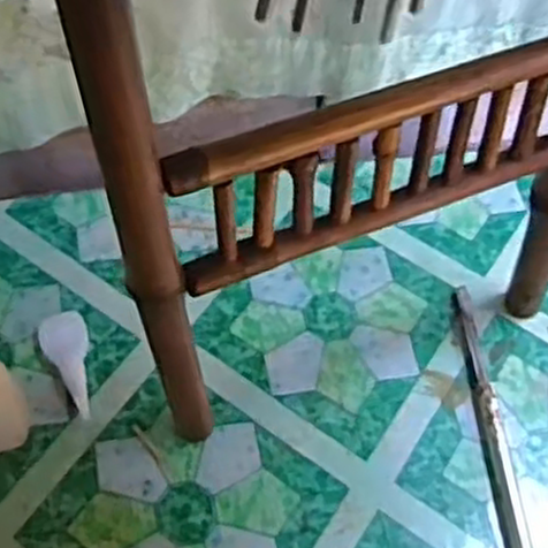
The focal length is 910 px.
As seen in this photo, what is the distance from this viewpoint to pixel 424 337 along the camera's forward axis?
65.4cm

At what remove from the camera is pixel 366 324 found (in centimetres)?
65.9

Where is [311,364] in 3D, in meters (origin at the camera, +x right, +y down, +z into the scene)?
(0.026, 0.064, 0.641)

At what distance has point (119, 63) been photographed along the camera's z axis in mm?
340

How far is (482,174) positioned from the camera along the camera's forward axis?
51.6 centimetres

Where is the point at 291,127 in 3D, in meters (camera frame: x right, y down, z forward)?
(0.008, -0.067, 0.422)

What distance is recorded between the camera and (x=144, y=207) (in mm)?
410

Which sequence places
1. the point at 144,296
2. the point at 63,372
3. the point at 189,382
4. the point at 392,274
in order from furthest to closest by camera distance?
the point at 392,274, the point at 63,372, the point at 189,382, the point at 144,296

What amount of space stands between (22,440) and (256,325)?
0.181 meters

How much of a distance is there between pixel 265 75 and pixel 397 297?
0.693 feet

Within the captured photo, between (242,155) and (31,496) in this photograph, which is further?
(31,496)

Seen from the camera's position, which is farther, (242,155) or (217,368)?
(217,368)

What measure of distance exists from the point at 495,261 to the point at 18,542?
39.5cm

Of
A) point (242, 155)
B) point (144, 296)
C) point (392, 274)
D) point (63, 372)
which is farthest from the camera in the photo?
point (392, 274)

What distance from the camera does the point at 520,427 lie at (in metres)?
0.620

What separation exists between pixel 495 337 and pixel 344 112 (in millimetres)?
285

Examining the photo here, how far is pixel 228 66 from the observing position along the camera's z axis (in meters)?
0.727

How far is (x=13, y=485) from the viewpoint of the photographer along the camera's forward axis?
57.3 centimetres

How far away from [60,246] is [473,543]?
363 mm

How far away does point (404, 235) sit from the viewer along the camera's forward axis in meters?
0.703

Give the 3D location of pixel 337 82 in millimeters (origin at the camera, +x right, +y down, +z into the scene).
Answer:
(51, -154, 743)

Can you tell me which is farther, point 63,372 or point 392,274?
point 392,274

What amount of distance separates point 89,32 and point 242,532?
0.350 m
